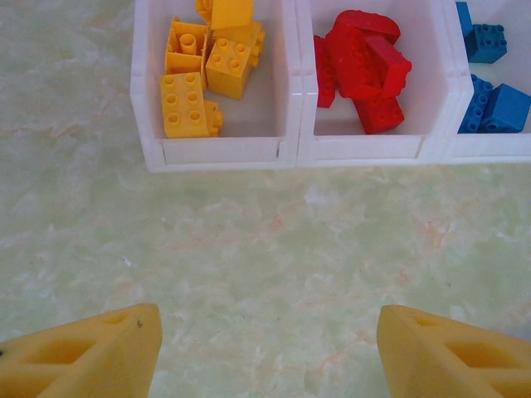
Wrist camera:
Question: Does a 10 centimetres forward stroke of the gripper carry the fingertips past the blue brick at pixel (485, 43)? (yes/no)
Answer: no

Question: Judging by the photo, is the red lego at pixel (323, 61) more to the left or more to the right than the blue brick at pixel (485, 43)?
Answer: left

Question: After a forward step of 40 centimetres, would the gripper's fingertips sit short of the red lego at pixel (323, 61)? (yes/no)
Answer: no

Question: Which vertical image direction gets the gripper lined up with the blue brick at pixel (485, 43)?
Answer: up

